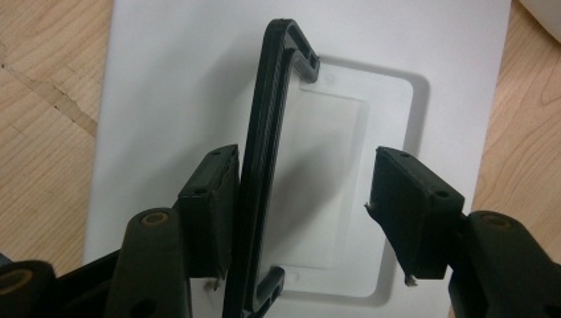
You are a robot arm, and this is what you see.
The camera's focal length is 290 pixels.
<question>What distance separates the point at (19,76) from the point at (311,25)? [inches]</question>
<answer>5.9 inches</answer>
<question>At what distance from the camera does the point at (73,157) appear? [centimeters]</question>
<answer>14.8 centimeters</answer>
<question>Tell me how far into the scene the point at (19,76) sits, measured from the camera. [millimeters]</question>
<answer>143 millimeters</answer>
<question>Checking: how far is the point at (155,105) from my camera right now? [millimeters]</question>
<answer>141 millimeters</answer>
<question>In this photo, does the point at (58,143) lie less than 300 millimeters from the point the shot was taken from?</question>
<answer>yes</answer>
